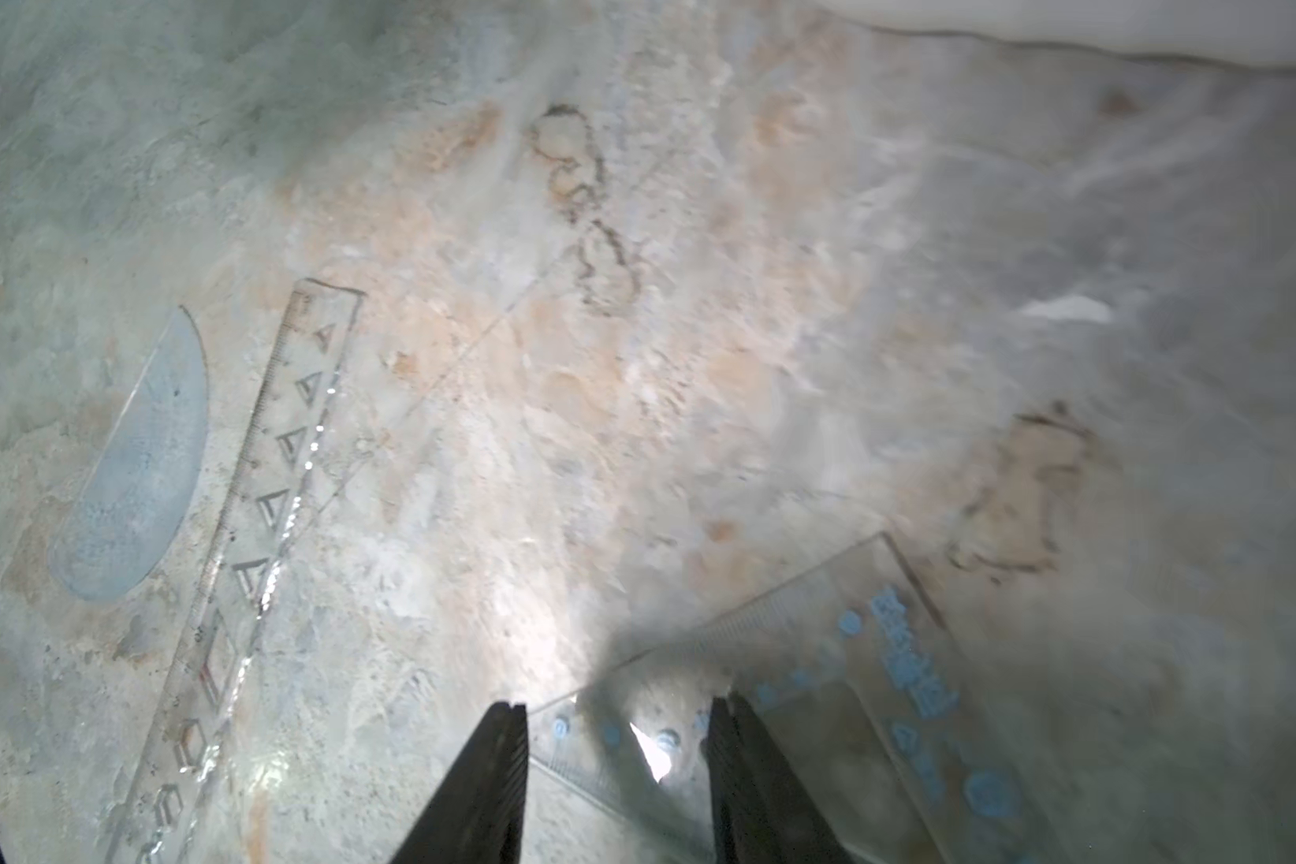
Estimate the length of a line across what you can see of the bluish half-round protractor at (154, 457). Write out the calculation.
Actual span ≈ 9.6 cm
Opposite edges: (83, 598), (204, 361)
Span in the image = √((204 − 83)² + (598 − 361)²) = 266 px
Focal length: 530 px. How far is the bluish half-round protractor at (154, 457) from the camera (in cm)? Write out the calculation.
Depth = focal length × actual span / span in the image = 530 × 9.6 / 266 = 19.1 cm
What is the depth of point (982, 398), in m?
0.087
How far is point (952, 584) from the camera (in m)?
0.086
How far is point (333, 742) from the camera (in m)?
0.132
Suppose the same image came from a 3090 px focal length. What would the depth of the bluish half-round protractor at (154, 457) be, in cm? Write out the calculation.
Depth = focal length × actual span / span in the image = 3090 × 9.6 / 266 = 111.5 cm
